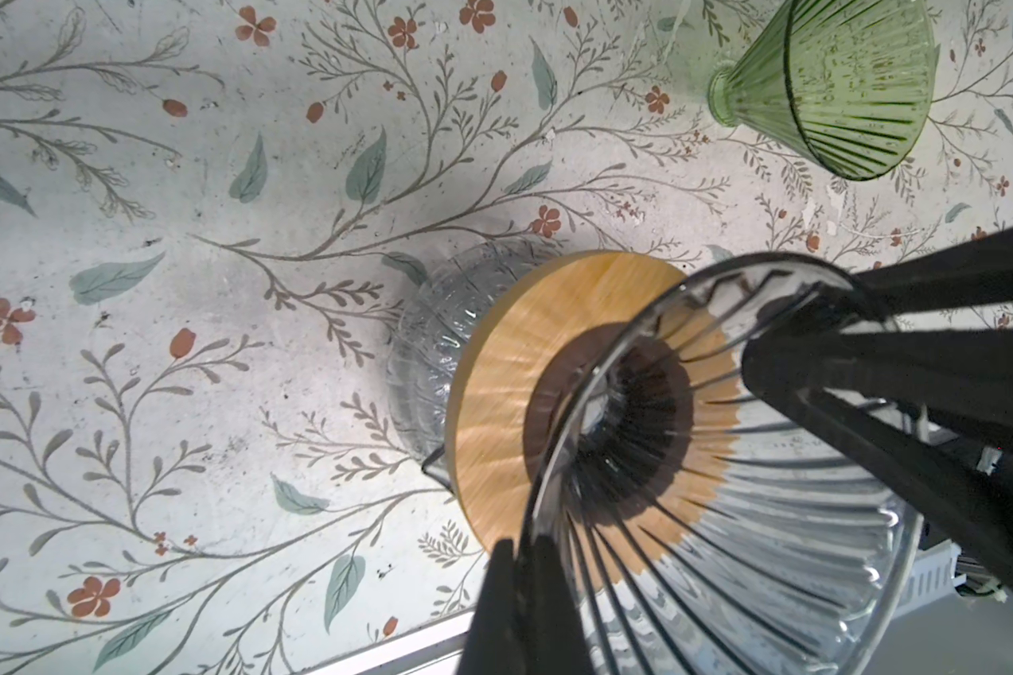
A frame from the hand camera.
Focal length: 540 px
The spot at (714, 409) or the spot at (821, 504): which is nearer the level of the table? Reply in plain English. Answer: It's the spot at (714, 409).
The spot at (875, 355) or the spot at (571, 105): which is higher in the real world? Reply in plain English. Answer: It's the spot at (875, 355).
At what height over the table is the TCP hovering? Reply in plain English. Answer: The drop is 16.1 cm.
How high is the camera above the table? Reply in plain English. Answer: It's 24.2 cm up.
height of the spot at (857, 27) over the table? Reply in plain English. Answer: Its height is 5.6 cm.
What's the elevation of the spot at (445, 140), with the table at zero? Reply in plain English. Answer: Its height is 0.0 cm.
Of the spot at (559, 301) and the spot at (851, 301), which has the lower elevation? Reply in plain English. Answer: The spot at (559, 301) is lower.
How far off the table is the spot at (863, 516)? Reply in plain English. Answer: Its height is 15.5 cm.
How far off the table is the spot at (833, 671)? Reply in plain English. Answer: Its height is 16.3 cm.
